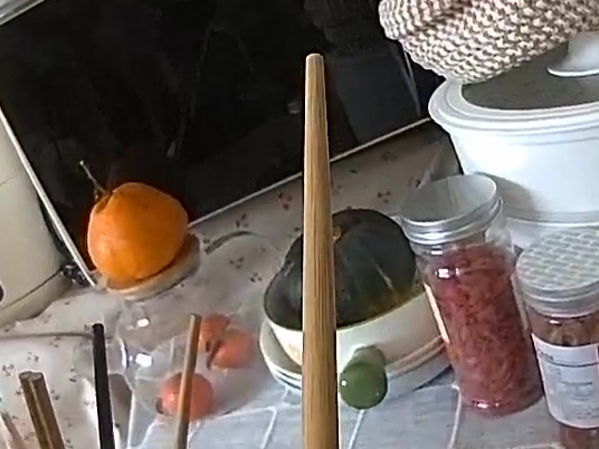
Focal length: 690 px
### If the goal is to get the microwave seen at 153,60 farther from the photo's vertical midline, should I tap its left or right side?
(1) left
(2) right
2

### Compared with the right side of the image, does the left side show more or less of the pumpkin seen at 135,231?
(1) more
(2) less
1

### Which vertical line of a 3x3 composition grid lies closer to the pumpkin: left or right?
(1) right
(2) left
2

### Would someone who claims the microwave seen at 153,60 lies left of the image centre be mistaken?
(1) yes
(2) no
2

